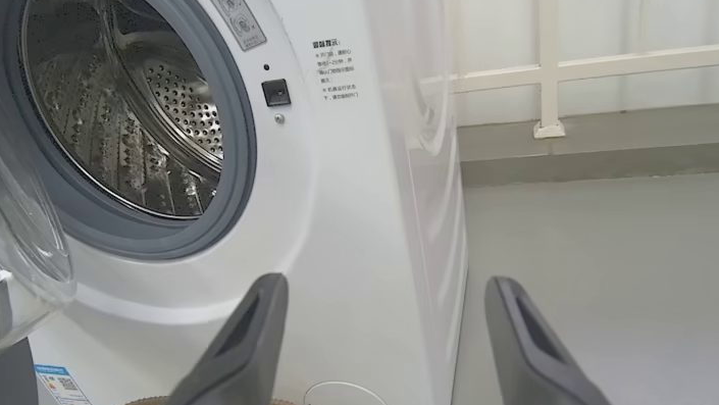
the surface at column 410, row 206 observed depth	17.8 inches.
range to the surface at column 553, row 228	38.3 inches.
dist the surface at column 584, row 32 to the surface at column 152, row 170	35.7 inches.
